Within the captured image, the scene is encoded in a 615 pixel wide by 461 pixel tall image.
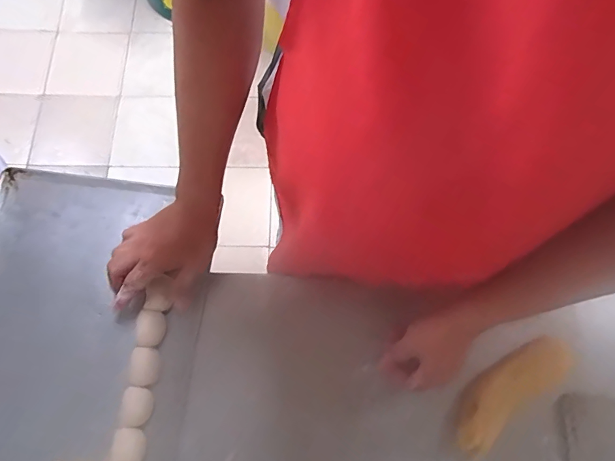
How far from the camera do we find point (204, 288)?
0.577 meters

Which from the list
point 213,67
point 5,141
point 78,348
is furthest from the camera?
point 5,141

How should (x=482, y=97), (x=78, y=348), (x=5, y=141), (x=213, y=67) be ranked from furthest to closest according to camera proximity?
(x=5, y=141), (x=78, y=348), (x=213, y=67), (x=482, y=97)

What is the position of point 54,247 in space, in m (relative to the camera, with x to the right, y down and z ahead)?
(-0.364, 0.024, 0.606)

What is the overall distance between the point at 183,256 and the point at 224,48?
24.0cm

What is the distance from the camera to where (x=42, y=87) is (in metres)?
1.662

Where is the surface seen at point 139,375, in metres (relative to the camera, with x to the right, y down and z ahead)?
(-0.213, 0.183, 0.533)

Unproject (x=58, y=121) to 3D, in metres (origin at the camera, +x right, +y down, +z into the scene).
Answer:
(-0.983, -0.432, 1.660)

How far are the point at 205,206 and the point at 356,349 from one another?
27.0cm

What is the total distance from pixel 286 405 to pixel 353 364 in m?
0.103

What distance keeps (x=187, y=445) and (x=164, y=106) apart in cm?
137.7

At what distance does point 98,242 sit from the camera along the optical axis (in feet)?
1.995

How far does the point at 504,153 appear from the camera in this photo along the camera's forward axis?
0.736 feet

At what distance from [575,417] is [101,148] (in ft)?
5.684

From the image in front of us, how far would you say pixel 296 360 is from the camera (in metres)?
0.569

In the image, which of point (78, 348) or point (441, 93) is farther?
point (78, 348)

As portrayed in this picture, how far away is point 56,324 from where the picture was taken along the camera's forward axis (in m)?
0.571

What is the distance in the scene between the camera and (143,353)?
21.29 inches

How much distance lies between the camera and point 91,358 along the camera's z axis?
0.561 metres

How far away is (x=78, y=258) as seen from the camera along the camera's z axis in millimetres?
602

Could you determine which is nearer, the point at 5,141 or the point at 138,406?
the point at 138,406

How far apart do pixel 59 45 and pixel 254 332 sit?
1.738m

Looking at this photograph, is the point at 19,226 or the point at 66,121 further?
the point at 66,121
